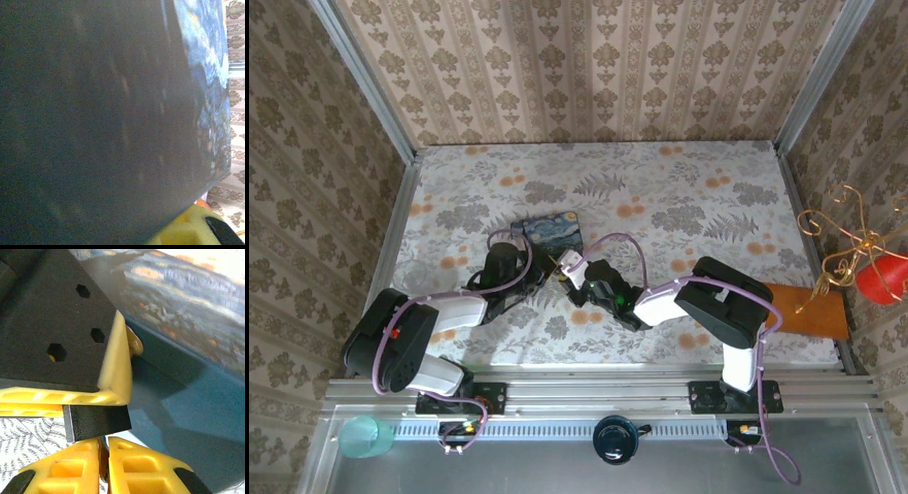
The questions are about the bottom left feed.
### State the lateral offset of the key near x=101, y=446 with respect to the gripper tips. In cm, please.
Maybe 0.1 cm left.

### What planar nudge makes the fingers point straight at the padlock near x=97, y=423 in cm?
Just 0.3 cm left and 1.6 cm up.

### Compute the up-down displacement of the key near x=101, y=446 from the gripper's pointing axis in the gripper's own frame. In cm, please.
Offset is 0.8 cm up.

